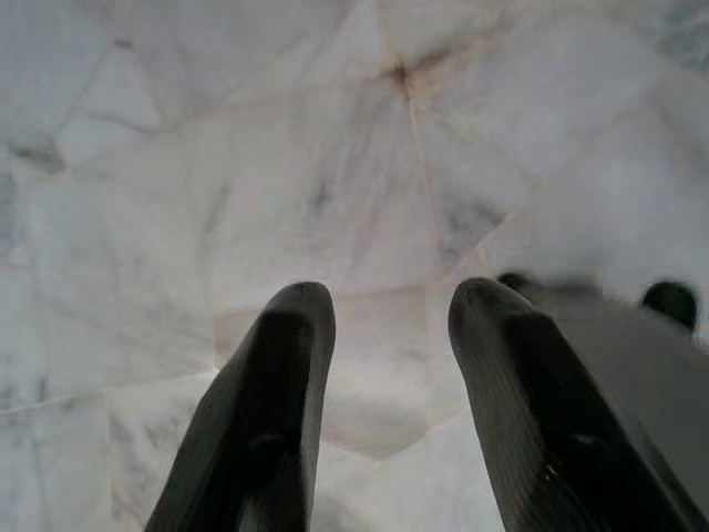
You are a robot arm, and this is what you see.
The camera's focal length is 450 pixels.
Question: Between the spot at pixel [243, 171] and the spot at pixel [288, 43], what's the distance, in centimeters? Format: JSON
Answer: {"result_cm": 21.0}

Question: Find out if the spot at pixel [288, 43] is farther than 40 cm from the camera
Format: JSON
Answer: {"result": true}

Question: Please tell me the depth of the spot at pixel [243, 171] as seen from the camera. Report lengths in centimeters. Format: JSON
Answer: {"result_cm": 71.9}

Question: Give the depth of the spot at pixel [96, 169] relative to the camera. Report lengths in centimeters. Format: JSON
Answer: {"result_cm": 80.5}

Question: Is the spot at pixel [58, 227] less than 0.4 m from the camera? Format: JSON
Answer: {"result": false}

